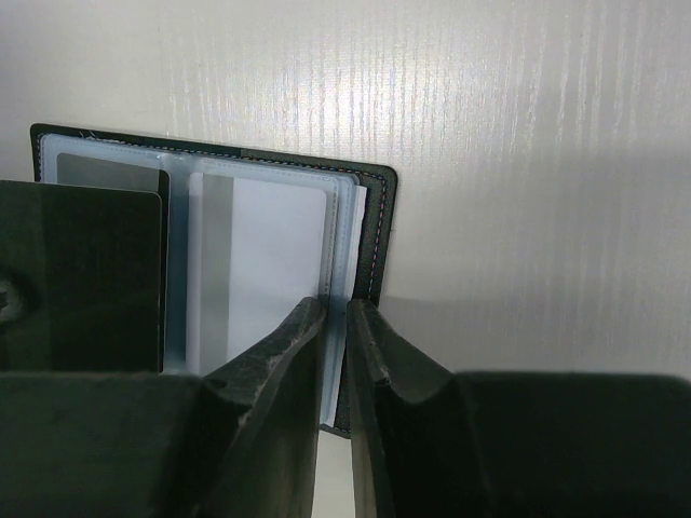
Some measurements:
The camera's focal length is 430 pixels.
Question: In this picture, how far from the camera is the spot at pixel (113, 263)? Tell me briefly.
Answer: About 138 mm from the camera.

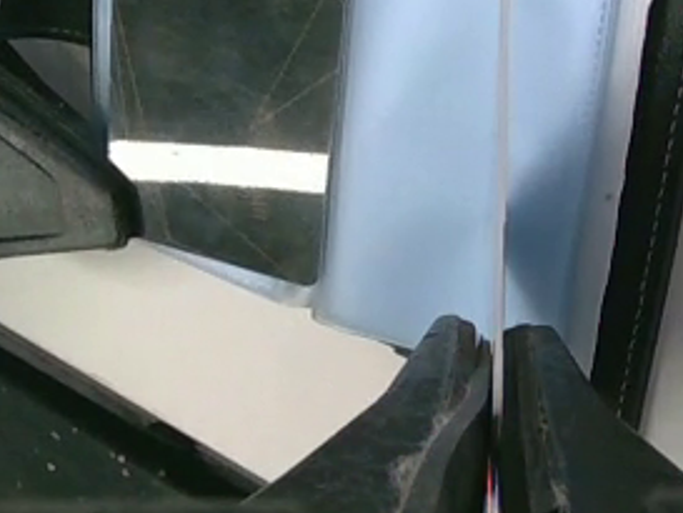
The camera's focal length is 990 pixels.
Question: In this picture, how far from the camera is the spot at pixel (141, 359)? Tell me briefly.
Answer: About 293 mm from the camera.

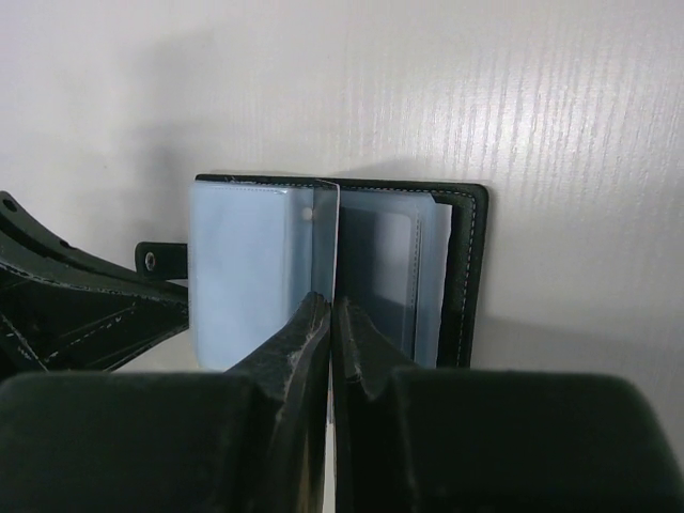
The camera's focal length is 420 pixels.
Question: In this picture, how far from the camera is the spot at pixel (280, 288)? Tell me briefly.
Answer: About 190 mm from the camera.

